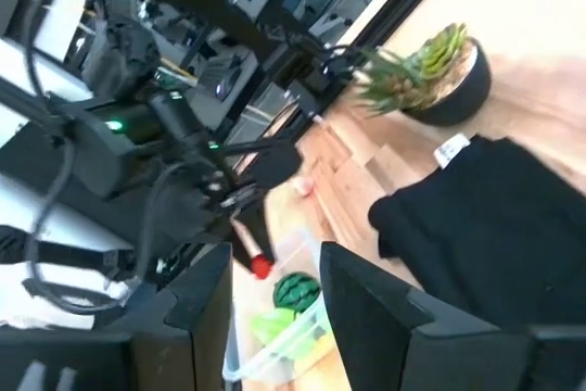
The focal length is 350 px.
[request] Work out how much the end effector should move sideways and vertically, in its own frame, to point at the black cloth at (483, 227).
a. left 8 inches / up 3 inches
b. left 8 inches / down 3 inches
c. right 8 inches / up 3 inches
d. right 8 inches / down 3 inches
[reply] d
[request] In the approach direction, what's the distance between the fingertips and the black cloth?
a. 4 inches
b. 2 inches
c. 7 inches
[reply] c
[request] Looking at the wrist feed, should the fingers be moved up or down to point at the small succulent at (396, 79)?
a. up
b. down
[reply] a
